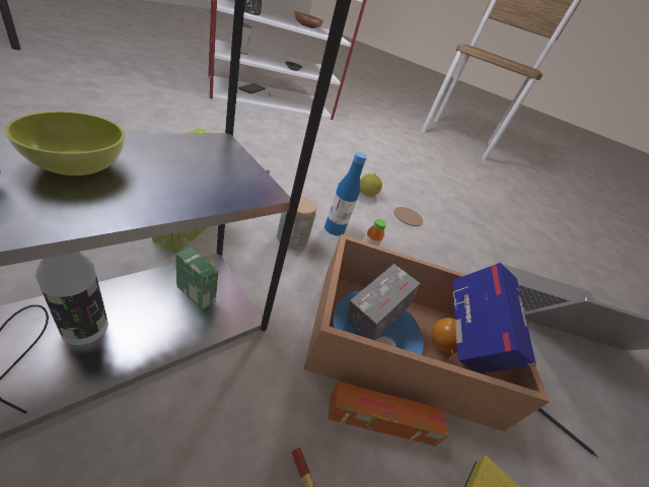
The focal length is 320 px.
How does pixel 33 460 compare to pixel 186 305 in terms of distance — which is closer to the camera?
pixel 33 460

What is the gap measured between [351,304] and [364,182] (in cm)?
57.4

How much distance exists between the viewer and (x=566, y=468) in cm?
55.7

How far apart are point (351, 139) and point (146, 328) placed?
1.23 metres

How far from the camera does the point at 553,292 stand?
3.099 feet

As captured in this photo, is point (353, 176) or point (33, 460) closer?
point (33, 460)

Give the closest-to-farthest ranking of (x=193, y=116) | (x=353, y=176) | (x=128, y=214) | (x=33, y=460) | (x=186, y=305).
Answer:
(x=128, y=214), (x=33, y=460), (x=186, y=305), (x=353, y=176), (x=193, y=116)

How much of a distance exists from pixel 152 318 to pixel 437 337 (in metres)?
0.54

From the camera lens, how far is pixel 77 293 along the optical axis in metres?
0.42

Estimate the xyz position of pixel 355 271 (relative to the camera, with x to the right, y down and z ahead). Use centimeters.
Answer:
(7.1, 6.4, 74.0)

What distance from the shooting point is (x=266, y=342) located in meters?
0.59

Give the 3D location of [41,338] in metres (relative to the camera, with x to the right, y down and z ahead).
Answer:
(-0.422, 0.141, 0.478)

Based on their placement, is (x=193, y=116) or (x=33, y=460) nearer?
(x=33, y=460)

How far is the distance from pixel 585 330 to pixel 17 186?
1097 millimetres

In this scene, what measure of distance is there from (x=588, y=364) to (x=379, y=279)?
58.2 centimetres

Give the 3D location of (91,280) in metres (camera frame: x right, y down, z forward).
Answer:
(-0.317, 0.050, 0.437)

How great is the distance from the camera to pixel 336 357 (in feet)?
1.74

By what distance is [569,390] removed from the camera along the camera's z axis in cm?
69.3

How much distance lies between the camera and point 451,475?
19.65 inches

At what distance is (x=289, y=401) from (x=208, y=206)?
34.1 cm

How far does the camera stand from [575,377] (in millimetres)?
725

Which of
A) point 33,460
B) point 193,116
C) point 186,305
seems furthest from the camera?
point 193,116

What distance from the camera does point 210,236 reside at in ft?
2.49
